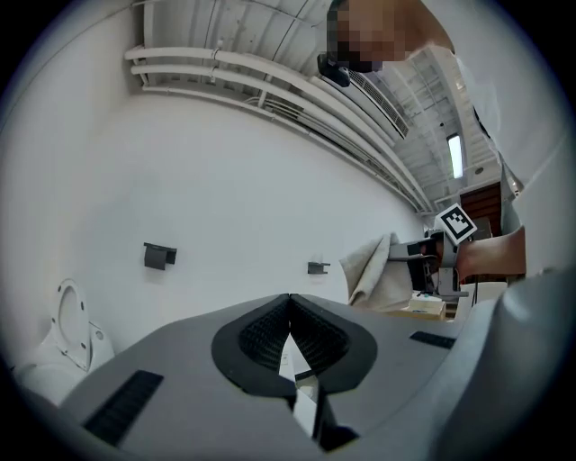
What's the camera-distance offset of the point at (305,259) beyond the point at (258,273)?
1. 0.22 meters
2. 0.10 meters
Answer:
1
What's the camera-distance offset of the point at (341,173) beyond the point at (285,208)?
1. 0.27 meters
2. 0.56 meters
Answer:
2
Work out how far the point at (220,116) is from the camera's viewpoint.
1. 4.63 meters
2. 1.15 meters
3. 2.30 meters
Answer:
2
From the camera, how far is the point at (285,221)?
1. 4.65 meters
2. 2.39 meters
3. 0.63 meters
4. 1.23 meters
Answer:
4
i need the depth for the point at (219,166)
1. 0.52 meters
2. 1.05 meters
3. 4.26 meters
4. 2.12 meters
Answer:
2
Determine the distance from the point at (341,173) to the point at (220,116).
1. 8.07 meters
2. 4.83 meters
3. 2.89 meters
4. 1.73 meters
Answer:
4
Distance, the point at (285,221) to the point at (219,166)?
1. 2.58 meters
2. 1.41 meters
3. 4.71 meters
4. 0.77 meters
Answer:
4
